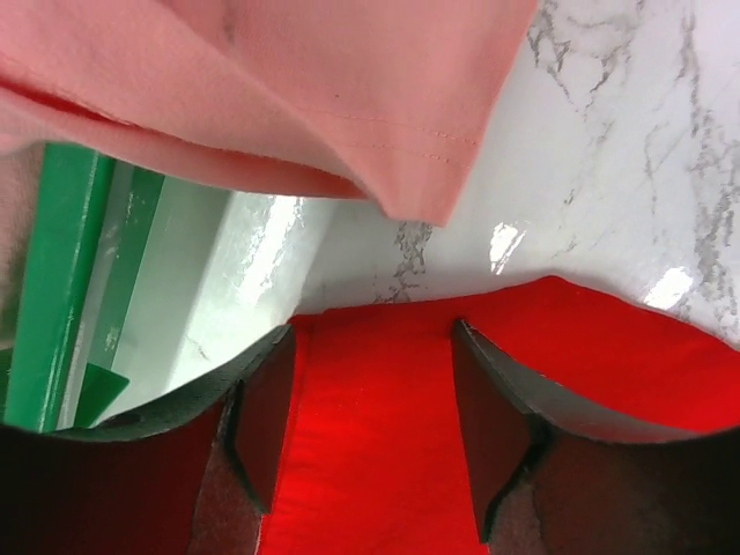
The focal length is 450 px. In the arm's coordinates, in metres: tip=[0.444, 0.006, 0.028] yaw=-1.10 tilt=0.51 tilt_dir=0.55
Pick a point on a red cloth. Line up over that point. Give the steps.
Red cloth: at (374, 474)
Where the gripper would land: (372, 325)
Offset right in the image ≈ -0.001 m
Offset up in the image ≈ -0.072 m
Image right, in the arm's axes = (cos(yaw), sin(yaw)) = (cos(-1.10), sin(-1.10)) = (0.454, -0.891)
Image up, in the arm's axes = (-sin(yaw), cos(yaw)) = (0.891, 0.454)
Move = offset right × image right + offset up × image up = -0.001 × (0.454, -0.891) + (-0.072) × (0.891, 0.454) = (-0.065, -0.032) m
Target = tip + move = (0.444, 0.006) + (-0.065, -0.032) = (0.379, -0.026) m
Distance to move = √((-0.065)² + (-0.032)²) = 0.072 m
Lined up before the move (within 0.02 m)? 0.072 ≥ 0.02, so no
